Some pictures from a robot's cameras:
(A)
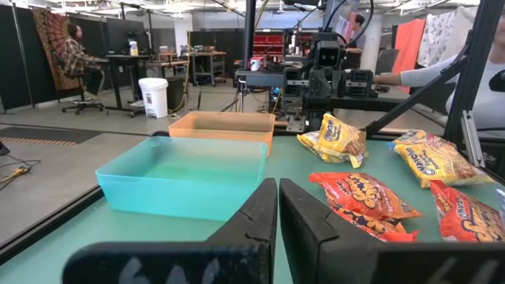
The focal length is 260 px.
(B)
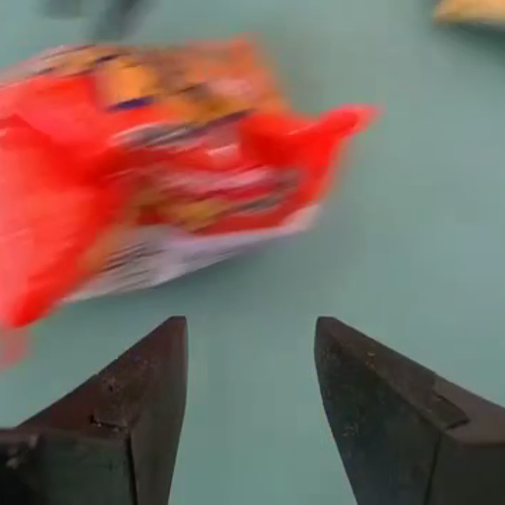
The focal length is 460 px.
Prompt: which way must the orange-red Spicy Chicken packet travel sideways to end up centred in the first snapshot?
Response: left

